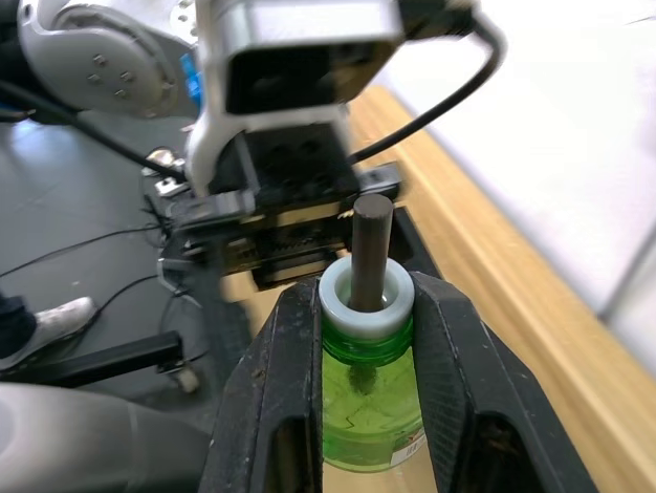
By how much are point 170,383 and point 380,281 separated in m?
0.934

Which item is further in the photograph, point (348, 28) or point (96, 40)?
point (96, 40)

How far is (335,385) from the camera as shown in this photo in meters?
0.094

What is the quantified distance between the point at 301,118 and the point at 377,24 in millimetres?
45

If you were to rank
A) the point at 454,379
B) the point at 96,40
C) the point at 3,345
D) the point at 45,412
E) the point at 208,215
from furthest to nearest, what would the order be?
the point at 3,345 → the point at 45,412 → the point at 96,40 → the point at 208,215 → the point at 454,379

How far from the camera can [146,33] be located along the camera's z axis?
0.168m

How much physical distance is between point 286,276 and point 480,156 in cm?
37.4

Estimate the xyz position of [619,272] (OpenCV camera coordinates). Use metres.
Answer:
(0.228, 0.020, 0.312)

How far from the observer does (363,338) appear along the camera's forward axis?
0.276 ft

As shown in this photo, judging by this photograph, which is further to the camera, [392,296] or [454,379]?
[392,296]

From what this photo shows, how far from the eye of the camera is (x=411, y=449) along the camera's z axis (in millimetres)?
108

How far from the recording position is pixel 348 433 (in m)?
0.101

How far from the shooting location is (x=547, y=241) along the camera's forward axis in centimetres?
38.7

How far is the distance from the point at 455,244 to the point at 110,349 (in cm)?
75.0

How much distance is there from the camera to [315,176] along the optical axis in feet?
0.451

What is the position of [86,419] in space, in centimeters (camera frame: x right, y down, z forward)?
(-19.1, 13.6, 31.9)

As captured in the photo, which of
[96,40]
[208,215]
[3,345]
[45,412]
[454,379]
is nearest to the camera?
[454,379]

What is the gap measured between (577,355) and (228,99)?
0.301 meters

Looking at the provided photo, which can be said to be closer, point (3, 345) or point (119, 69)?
point (119, 69)

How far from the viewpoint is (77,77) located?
0.183 m

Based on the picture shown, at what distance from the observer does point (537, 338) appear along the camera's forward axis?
30.4cm

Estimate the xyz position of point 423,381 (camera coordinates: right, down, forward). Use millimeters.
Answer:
(19, 27, 82)

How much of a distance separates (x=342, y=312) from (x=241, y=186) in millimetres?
71
